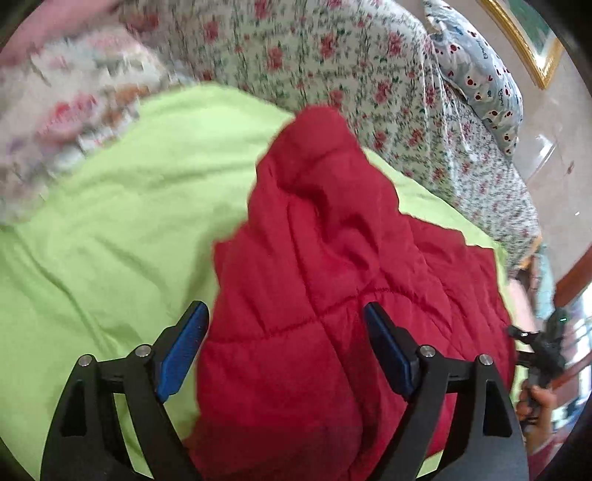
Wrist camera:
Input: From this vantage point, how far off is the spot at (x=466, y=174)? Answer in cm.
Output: Approx. 51.6 centimeters
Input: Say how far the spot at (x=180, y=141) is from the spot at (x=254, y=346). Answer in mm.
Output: Approx. 280 millimeters
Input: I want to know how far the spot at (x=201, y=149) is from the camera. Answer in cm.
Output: Approx. 27.5 centimeters
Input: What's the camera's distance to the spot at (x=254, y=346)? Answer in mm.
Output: Approx. 103 millimeters
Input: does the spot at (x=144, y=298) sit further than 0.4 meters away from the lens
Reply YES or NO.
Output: NO
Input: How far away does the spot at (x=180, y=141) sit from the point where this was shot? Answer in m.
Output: Approx. 0.266 meters
